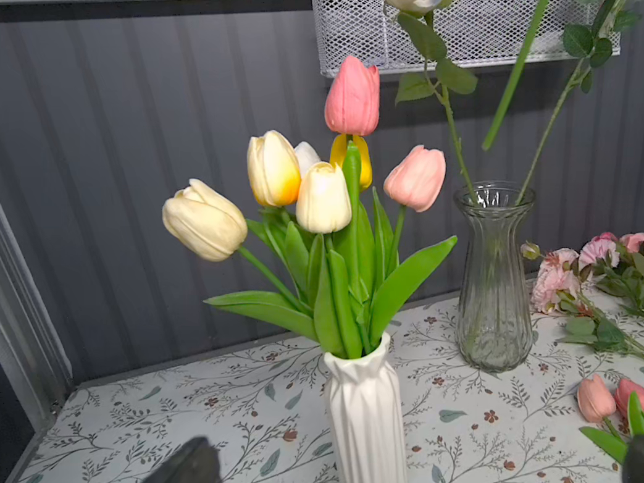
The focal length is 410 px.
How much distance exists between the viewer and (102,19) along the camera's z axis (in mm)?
535

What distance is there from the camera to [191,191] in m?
0.250

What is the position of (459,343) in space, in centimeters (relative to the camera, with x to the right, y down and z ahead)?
(18.3, 12.8, 53.2)

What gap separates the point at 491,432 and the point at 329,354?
24.4cm

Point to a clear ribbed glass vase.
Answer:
(494, 286)

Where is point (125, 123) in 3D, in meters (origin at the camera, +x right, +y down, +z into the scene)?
(-0.233, -0.138, 0.575)

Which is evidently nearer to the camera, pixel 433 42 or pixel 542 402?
pixel 433 42

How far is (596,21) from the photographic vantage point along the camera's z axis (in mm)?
393

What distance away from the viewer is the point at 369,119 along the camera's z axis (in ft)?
0.866

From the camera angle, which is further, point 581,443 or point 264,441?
point 264,441

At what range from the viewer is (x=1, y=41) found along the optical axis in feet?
1.757

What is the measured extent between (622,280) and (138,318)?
72.4cm

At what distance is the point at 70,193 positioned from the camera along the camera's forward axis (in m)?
0.599

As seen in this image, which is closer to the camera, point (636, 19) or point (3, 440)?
point (636, 19)

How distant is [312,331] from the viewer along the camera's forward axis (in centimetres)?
30.4

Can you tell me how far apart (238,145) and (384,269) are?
357 mm

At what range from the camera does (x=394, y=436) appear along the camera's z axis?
0.331 meters

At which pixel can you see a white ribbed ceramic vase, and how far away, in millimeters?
(368, 440), 322 millimeters

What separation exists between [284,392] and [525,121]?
519mm
